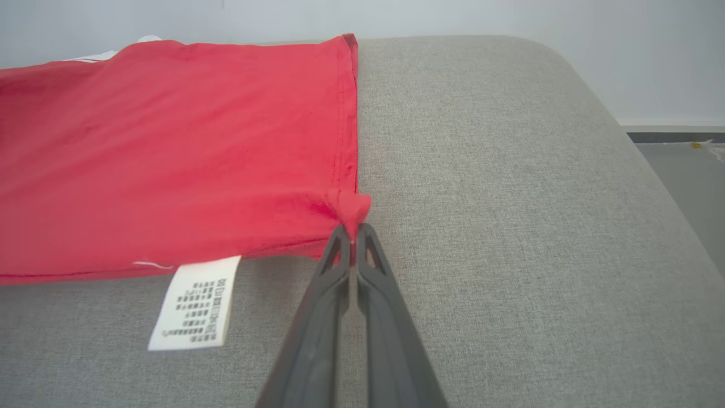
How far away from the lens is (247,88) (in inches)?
10.03

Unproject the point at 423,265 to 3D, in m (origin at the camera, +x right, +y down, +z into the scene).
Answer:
(0.039, 0.026, 0.178)

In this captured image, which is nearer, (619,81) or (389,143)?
(389,143)

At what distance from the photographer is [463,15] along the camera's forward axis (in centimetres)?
44.4

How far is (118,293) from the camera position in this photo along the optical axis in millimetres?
168

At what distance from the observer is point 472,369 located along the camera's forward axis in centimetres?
15.2

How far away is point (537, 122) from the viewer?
0.252 metres

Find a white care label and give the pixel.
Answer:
[196, 302]

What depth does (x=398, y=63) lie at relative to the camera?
0.299 metres

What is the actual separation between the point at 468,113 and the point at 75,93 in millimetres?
370

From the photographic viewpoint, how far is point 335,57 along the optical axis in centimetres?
28.7

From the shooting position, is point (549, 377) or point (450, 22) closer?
point (549, 377)

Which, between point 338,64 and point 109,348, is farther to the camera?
point 338,64

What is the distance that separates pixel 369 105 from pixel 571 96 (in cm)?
21.4

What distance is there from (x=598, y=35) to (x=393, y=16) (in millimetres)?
360

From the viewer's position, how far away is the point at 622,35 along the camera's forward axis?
0.461m

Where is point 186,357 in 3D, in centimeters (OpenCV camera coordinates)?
(-9.9, 7.5, 15.4)

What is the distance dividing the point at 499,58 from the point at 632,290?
27.4 cm
